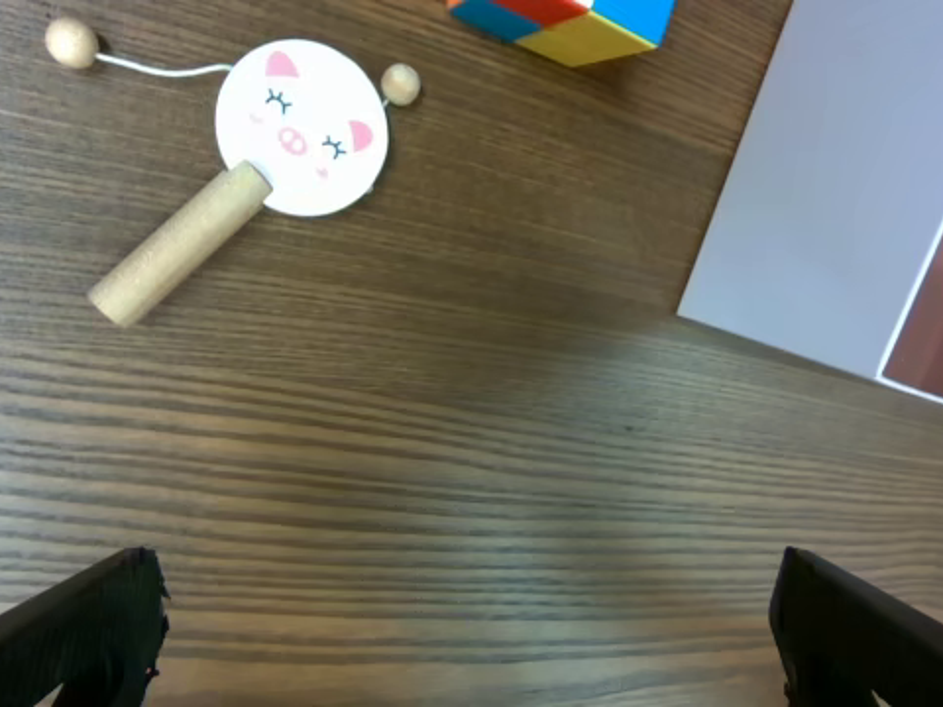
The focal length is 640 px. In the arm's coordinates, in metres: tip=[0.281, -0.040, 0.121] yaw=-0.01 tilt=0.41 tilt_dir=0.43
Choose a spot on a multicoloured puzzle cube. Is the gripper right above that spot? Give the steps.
Multicoloured puzzle cube: pixel (576, 30)
Spot straight below the gripper: (321, 346)
Gap right in the picture ≈ 0.073 m
Gap up in the picture ≈ 0.098 m
Picture right, in the arm's axes = (cos(yaw), sin(yaw)) = (cos(-0.01), sin(-0.01)) = (1.000, -0.010)
Picture up, in the arm's axes = (-sin(yaw), cos(yaw)) = (0.010, 1.000)
Move = gap right × picture right + gap up × picture up = 0.073 × (1.000, -0.010) + 0.098 × (0.010, 1.000) = (0.074, 0.097) m
New position = tip + move = (0.281, -0.040) + (0.074, 0.097) = (0.355, 0.057) m
Length of the move = √(0.074² + 0.097²) = 0.122 m
Lined up (within 0.02 m)? 0.122 ≥ 0.02, so no
